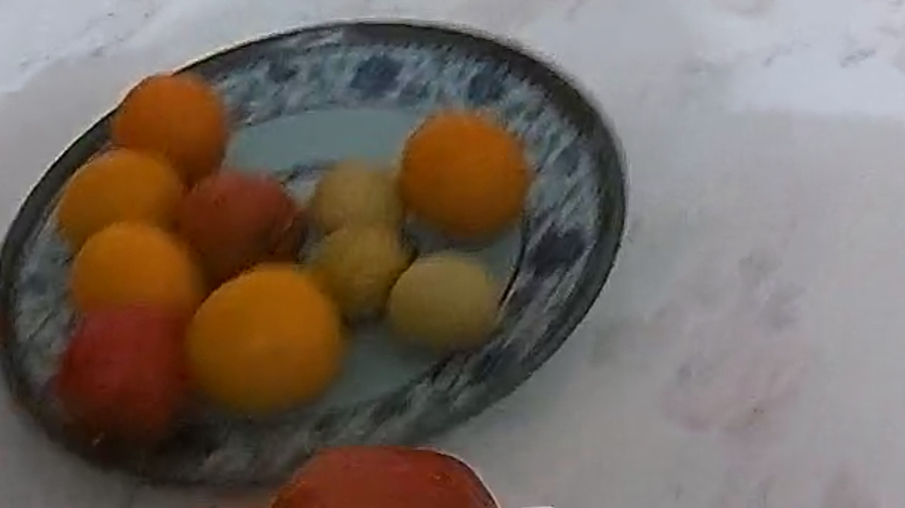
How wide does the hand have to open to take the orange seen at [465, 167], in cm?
approx. 3.4 centimetres

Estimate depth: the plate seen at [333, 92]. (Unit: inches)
approx. 11.5 inches

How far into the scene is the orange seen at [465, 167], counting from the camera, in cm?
approx. 22.3 centimetres

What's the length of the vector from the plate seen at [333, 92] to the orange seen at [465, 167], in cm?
approx. 8.6 centimetres

